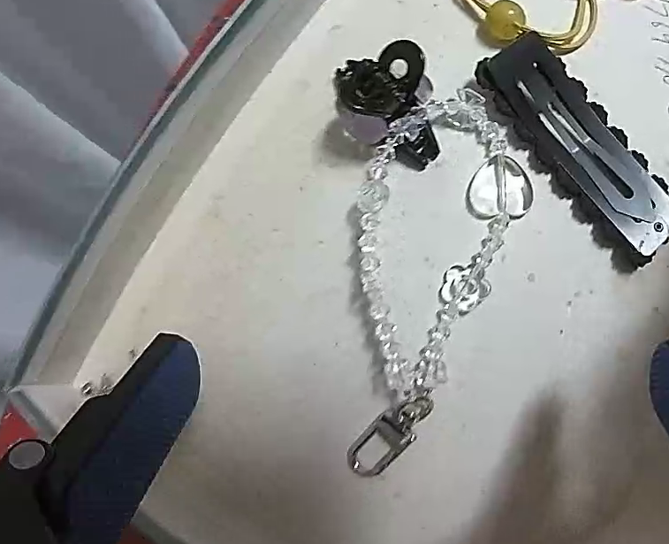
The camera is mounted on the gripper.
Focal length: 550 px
Operator: Depth estimate for the spot at pixel column 12, row 89, please. Report lengths in cm. Just the number.
Robot: 30.8
Operator: So how far away from us is the spot at pixel column 48, row 313 in this picture? Report lengths in cm. Just the number.
Robot: 14.3
Operator: camera to the spot at pixel column 209, row 92 distance pls
Report lengths in cm. Just the number.
Robot: 15.4
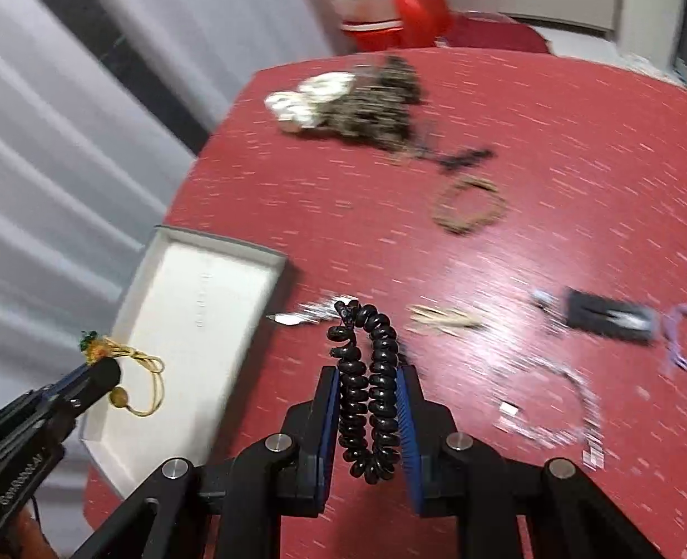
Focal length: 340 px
Operator: Depth estimate for the spot at pixel column 622, row 74, please. Report lengths in cm. Just the number.
Robot: 26.2
Operator: So how far away from us is the spot at pixel column 338, row 153 in this picture? Report lengths in cm. Just the number.
Robot: 34.4
Operator: camera to the spot at pixel column 487, row 121 distance pls
Report lengths in cm. Just the number.
Robot: 29.7
